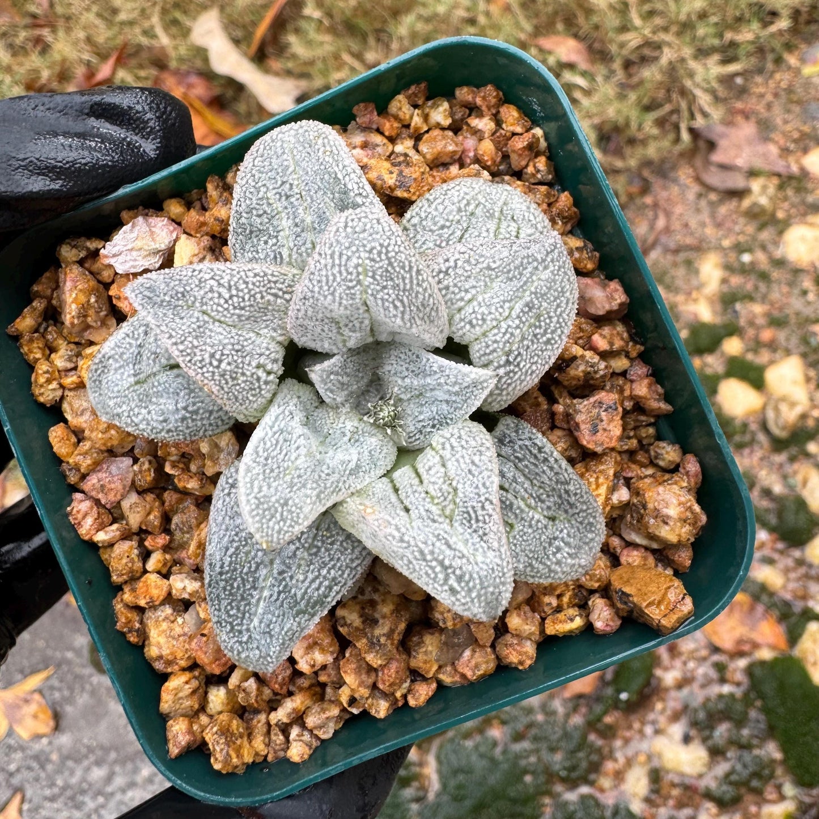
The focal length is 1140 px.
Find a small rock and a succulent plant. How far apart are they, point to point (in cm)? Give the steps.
Small rock: at (650, 597), depth ≈ 17.5 cm
Succulent plant: at (359, 392), depth ≈ 15.9 cm
Offset in the image plane ≈ 5.4 cm
Depth offset = 17.5 - 15.9 = 1.6 cm
Straight-line distance = √(offset in the image plane² + depth offset²) = √(5.4² + 1.6²) = 5.6 cm
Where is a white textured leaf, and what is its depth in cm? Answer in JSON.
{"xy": [272, 581], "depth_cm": 16.2}
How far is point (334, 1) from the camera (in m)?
0.241
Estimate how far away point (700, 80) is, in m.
0.234
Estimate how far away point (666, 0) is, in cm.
23.6
